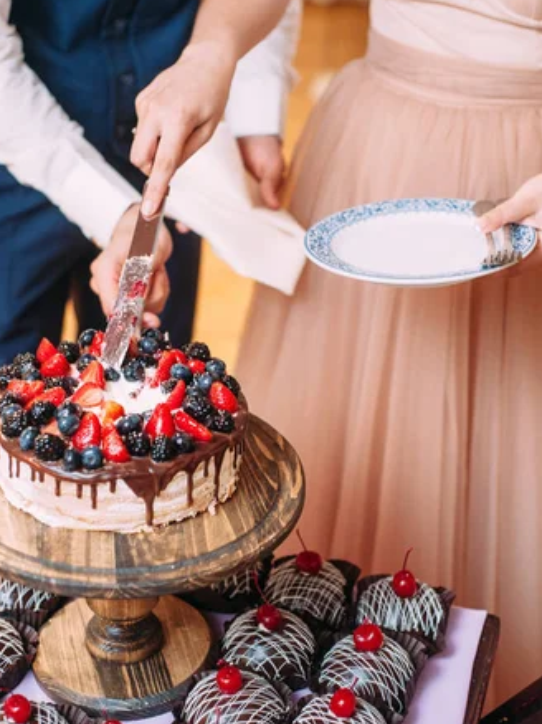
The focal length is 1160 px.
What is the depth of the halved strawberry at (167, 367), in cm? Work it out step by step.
Edges: (151, 383), (184, 354)
Actual size ≈ 5.0 cm
Apparent size = sqrt((184 - 151)^2 + (383 - 354)^2) = 44 px
Depth = focal length * actual size / apparent size = 1160 * 5.0 / 44 = 131.8 cm
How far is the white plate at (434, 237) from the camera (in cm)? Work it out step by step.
Edges: (304, 241), (536, 241)
Actual size ≈ 30.6 cm
Apparent size = 536 - 304 = 232 px
Depth = focal length * actual size / apparent size = 1160 * 30.6 / 232 = 153.0 cm
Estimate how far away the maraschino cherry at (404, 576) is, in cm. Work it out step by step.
Edges: (405, 552), (412, 596)
Actual size ≈ 5.2 cm
Apparent size = sqrt((412 - 405)^2 + (596 - 552)^2) = 45 px
Depth = focal length * actual size / apparent size = 1160 * 5.2 / 45 = 134.0 cm
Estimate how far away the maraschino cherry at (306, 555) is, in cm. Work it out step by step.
Edges: (295, 533), (322, 565)
Actual size ≈ 5.1 cm
Apparent size = sqrt((322 - 295)^2 + (565 - 533)^2) = 42 px
Depth = focal length * actual size / apparent size = 1160 * 5.1 / 42 = 140.9 cm
